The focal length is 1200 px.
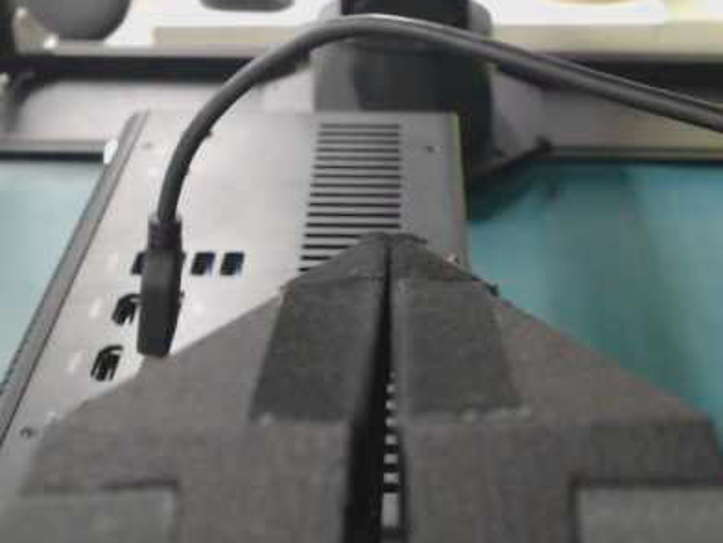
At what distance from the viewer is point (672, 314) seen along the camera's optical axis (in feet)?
1.780

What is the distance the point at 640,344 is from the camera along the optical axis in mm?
526

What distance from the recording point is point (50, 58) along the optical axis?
2.470 ft

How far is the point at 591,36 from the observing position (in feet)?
2.943

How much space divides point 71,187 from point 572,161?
277mm

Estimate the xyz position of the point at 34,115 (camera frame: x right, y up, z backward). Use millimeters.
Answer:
(-193, 92, -713)

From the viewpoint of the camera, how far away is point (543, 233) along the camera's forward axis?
2.010 feet

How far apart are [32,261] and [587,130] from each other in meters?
0.317

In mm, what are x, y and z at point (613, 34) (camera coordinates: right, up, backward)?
(190, 179, -896)

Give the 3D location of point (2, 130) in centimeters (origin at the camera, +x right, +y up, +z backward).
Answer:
(-20.7, 8.2, -70.0)

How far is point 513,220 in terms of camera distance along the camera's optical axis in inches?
24.66

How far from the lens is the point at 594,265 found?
0.583 meters

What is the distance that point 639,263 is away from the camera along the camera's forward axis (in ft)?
1.906

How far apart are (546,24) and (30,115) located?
0.394 m

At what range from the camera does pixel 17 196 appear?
64.6 centimetres
